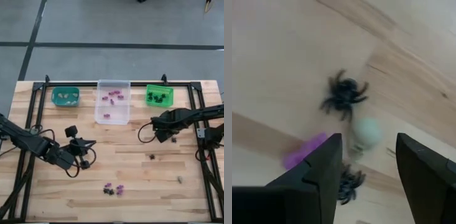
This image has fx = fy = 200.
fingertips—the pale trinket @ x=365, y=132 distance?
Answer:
3.8 cm
